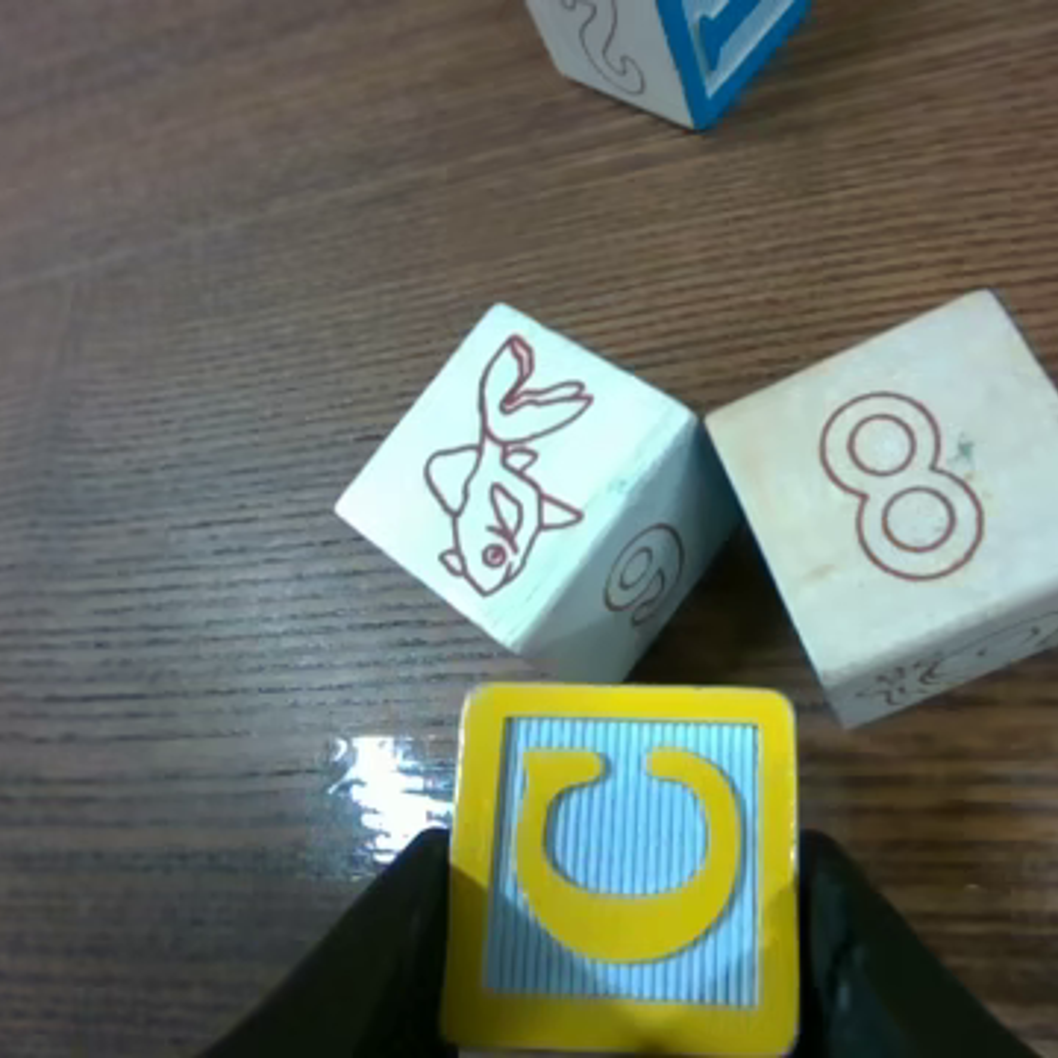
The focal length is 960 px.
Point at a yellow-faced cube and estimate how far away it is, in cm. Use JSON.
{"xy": [624, 824], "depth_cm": 8.1}
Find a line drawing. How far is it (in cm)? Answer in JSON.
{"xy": [501, 509], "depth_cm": 9.8}
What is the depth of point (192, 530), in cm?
14.8
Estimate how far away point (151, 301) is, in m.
0.17
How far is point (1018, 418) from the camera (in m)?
0.09
